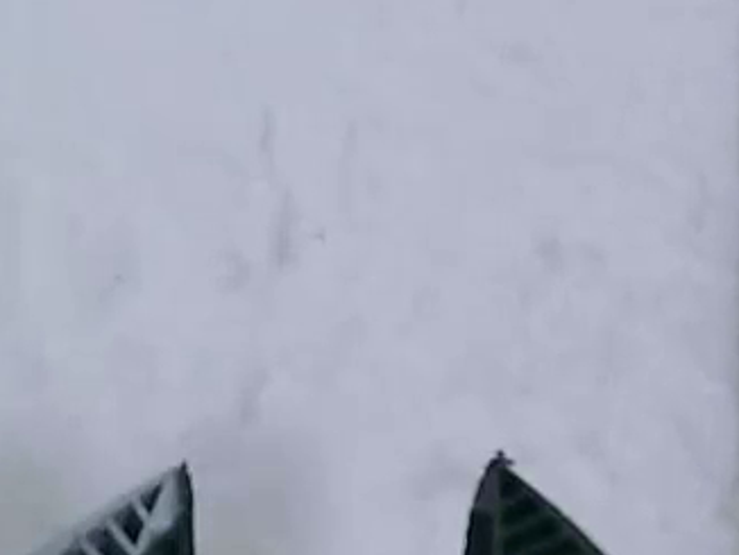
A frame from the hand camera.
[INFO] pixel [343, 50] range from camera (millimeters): 190
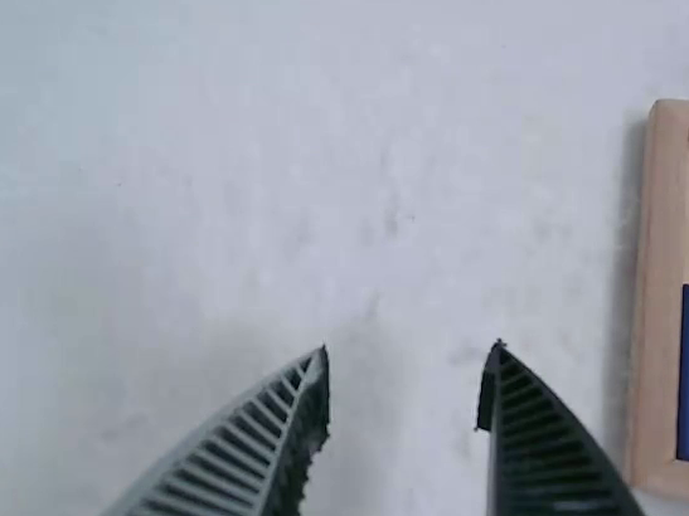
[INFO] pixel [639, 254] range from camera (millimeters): 160
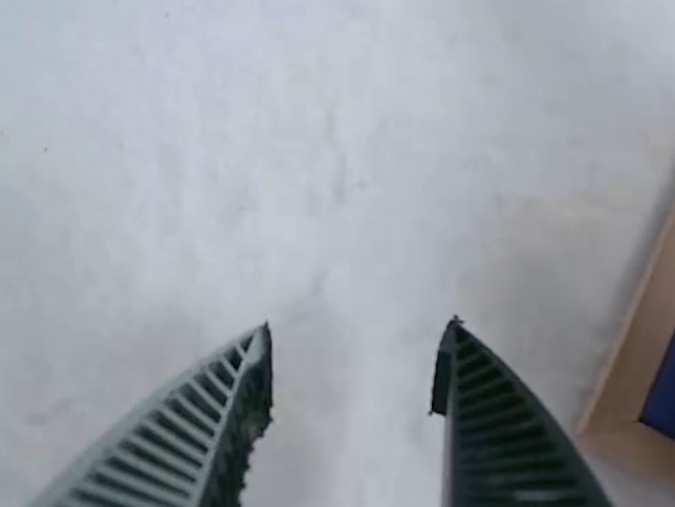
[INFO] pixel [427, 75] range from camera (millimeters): 182
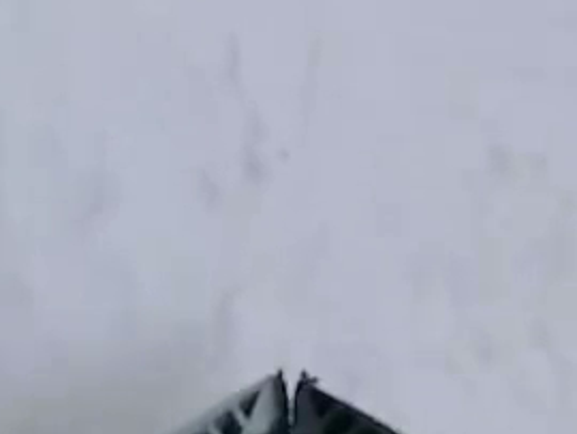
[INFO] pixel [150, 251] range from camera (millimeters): 188
